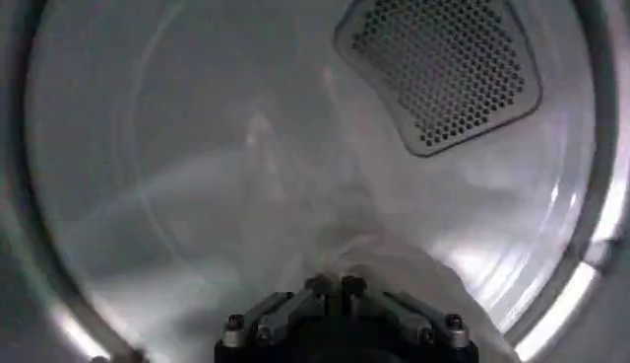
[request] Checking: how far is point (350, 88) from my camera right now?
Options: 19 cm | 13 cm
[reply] 19 cm
